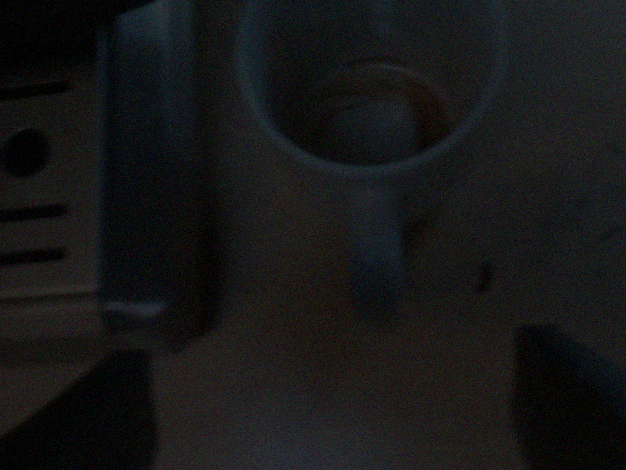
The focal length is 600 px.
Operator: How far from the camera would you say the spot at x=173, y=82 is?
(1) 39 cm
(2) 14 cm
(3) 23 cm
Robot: (3) 23 cm
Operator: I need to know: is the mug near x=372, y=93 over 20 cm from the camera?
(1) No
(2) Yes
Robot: (2) Yes
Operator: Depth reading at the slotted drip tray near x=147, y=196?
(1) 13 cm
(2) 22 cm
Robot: (2) 22 cm
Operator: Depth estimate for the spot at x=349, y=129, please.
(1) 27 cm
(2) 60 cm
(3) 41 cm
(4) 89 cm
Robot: (1) 27 cm
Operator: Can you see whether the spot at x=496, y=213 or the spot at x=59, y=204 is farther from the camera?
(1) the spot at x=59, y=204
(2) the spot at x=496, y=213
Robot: (2) the spot at x=496, y=213
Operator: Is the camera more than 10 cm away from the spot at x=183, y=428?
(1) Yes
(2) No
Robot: (1) Yes
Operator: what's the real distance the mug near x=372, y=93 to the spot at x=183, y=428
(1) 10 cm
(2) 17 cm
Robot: (2) 17 cm
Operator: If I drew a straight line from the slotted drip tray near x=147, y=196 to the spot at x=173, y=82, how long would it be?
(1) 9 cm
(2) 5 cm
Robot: (2) 5 cm
